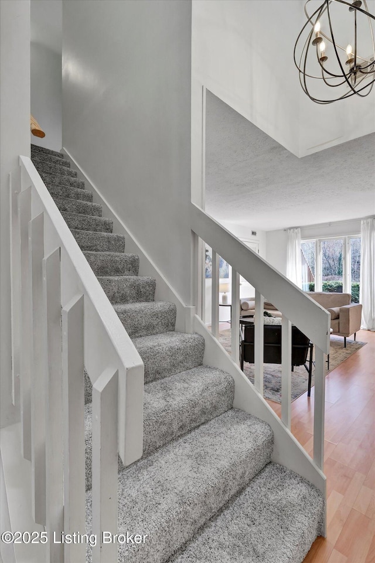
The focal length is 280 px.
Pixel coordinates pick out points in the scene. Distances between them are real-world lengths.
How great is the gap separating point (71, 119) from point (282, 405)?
3721 millimetres

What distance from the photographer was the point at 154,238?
219 centimetres

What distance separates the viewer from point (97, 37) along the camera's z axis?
2.81 m

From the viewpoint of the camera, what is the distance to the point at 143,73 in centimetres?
221

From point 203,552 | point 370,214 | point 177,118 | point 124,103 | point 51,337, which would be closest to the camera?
point 51,337

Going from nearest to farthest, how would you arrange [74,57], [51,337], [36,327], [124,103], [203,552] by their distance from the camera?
[51,337] → [36,327] → [203,552] → [124,103] → [74,57]

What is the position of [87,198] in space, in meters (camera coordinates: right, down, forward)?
(-1.04, -0.86, 2.88)

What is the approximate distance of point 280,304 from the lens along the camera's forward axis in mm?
1380

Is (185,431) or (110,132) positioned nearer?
(185,431)

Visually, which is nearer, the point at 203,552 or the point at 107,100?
the point at 203,552

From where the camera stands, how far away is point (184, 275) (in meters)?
1.91

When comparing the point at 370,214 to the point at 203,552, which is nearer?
the point at 203,552

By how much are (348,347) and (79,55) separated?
561cm

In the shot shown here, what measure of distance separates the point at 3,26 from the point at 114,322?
1390 millimetres

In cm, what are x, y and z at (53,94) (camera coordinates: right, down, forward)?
(-229, -319, 475)

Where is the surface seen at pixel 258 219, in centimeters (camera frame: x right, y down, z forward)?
(161, -142, 636)

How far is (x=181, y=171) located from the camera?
6.09 ft

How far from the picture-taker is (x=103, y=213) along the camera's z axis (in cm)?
275

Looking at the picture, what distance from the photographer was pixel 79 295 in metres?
0.53

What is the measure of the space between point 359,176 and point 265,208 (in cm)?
198

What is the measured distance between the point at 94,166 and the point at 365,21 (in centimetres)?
272

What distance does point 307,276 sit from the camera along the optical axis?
24.3ft

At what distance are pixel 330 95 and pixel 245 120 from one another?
1023mm
